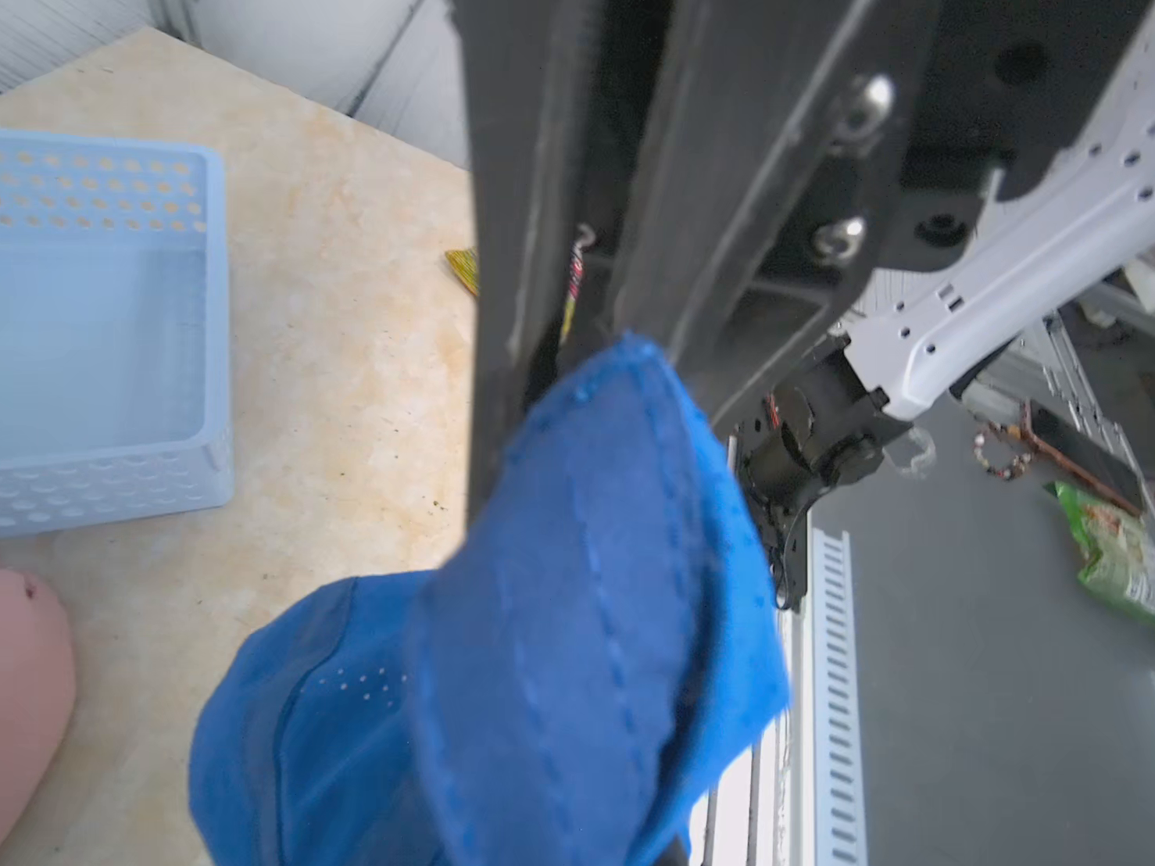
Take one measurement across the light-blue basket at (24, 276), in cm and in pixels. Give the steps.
Real span ~ 24.3 cm
Opposite edges: (23, 133), (23, 533)
Span in pixels = 533 - 133 = 400 px
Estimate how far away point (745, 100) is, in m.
0.051
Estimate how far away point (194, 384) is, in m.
0.370
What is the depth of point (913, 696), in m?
0.416
